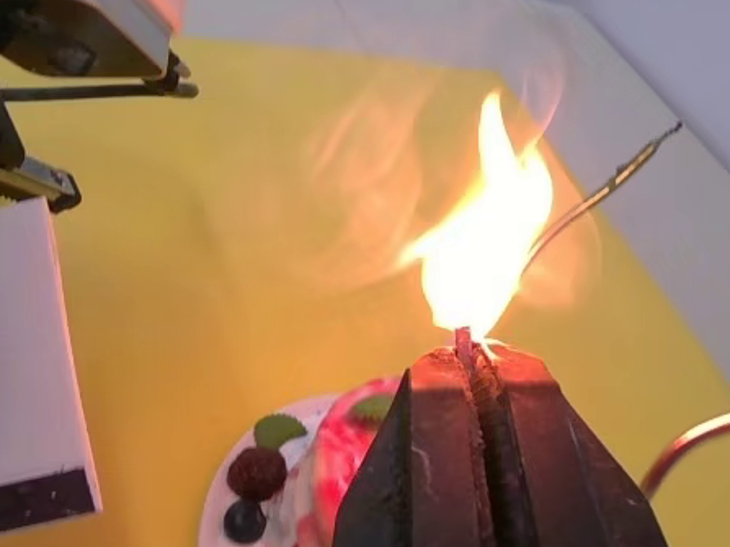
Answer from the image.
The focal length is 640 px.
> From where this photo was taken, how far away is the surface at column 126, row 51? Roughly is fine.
around 16 centimetres
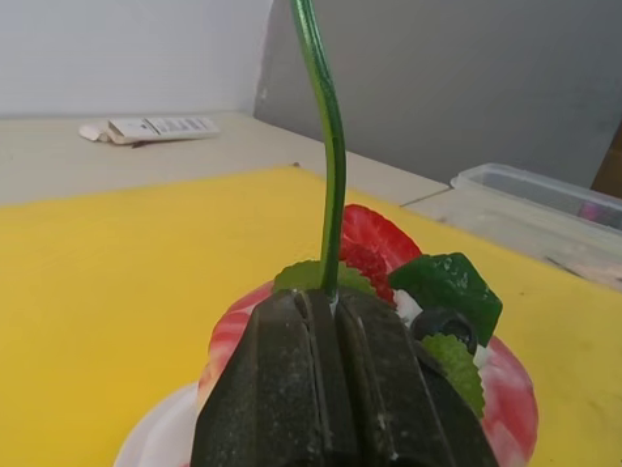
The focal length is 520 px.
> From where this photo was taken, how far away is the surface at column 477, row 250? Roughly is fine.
around 41 centimetres
